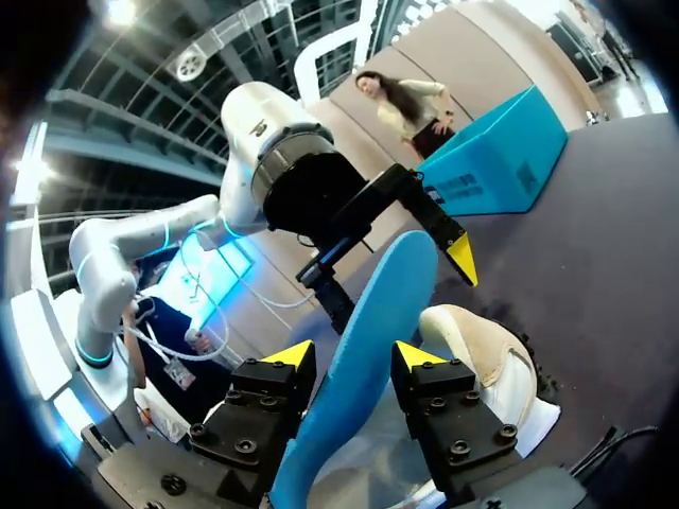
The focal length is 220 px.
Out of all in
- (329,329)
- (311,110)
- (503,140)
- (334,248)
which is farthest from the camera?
(311,110)

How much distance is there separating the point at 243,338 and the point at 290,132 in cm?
210.0

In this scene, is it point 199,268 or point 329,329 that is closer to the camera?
point 329,329

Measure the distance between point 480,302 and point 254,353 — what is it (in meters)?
2.131

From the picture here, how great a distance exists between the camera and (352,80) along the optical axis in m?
1.472

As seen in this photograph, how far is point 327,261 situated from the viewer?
0.626ft

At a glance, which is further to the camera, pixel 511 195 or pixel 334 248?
pixel 511 195

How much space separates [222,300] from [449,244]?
207.8cm

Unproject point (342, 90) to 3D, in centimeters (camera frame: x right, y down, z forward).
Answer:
(-10.5, -149.7, 154.4)

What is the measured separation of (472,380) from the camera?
7.0 centimetres

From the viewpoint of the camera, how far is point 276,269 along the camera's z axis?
1.909m

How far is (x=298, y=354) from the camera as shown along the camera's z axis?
10.0 centimetres

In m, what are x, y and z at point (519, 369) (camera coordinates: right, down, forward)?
(0.086, 0.057, 0.083)

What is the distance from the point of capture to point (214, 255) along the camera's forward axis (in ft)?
5.549

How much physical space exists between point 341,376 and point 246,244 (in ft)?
6.511

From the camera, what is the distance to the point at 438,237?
0.506ft

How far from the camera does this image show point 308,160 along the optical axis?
120 mm

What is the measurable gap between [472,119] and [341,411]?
2.108 meters

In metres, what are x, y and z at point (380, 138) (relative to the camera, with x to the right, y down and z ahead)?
(0.223, -1.045, 1.690)

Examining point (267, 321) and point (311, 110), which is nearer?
point (311, 110)

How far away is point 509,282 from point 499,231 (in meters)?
0.125

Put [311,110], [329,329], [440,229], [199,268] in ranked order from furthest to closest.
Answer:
[199,268] → [311,110] → [329,329] → [440,229]

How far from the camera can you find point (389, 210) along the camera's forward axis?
161.8 centimetres
